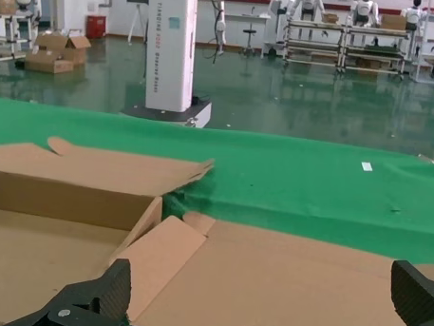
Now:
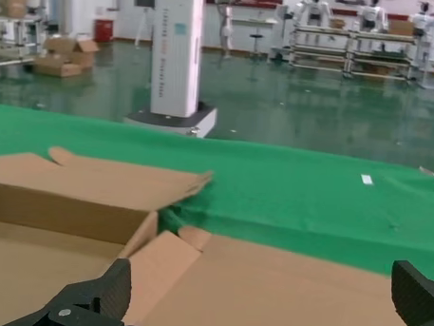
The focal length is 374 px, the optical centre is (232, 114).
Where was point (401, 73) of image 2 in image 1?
[394, 67]
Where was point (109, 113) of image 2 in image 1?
[103, 109]
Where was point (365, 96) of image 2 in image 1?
[358, 90]
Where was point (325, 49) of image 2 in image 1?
[318, 44]
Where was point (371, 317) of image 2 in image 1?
[378, 296]
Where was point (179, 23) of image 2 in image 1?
[174, 17]
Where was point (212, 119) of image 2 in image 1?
[208, 112]
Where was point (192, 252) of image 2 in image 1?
[197, 237]
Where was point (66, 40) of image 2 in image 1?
[58, 36]
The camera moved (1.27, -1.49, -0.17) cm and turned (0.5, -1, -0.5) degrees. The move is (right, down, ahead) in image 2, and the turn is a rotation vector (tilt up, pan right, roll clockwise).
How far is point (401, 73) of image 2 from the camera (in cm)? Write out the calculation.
In image 1: (394, 67)
Lens distortion: small
Without the rotation = (394, 67) rotated by (-0.5, 1, 0.5) degrees = (402, 71)
Parallax in y = 71 - 73 = -2 px, too small to triangulate
Depth by eye ≈ 569.9 cm
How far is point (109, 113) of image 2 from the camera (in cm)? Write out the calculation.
In image 1: (103, 109)
Lens distortion: small
Without the rotation = (103, 109) rotated by (-0.5, 1, 0.5) degrees = (110, 111)
Parallax in y = 111 - 113 = -2 px, too small to triangulate
Depth by eye ≈ 349.3 cm
